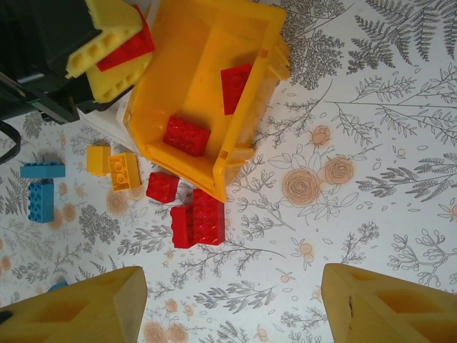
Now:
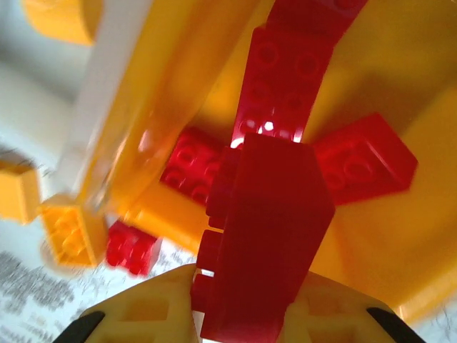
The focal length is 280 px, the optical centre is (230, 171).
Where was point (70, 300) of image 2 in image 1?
[118, 233]
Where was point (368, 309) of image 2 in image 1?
on the gripper
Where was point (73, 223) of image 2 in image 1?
[122, 164]
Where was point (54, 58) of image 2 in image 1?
hidden
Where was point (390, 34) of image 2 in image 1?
[246, 49]
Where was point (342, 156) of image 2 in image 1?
[225, 95]
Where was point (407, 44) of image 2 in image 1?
[253, 51]
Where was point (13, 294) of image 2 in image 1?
[89, 236]
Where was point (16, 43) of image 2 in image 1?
hidden
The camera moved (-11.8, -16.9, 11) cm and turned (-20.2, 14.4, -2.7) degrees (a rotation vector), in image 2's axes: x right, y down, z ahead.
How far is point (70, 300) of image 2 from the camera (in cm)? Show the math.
Match in image 1: (118, 233)
Lens distortion: small
Corrected for the turn = (118, 233) rotated by (20.2, -14.4, 2.7) degrees = (26, 126)
Shift in y = 126 − 300 = -174 px
Pixels from centre = 126 − 171 = -45 px
Depth = (focal length × move down − pixels from centre × move ahead) / shift = (280 × (-16.9) − (-45) × 11) / (-174) = (-4732 − (-495)) / (-174) = -4237 / (-174) = 24.4 cm
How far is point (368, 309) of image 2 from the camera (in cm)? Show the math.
Match in image 1: it moves with the camera, so can't triangulate
Estimated depth ≈ 6.2 cm
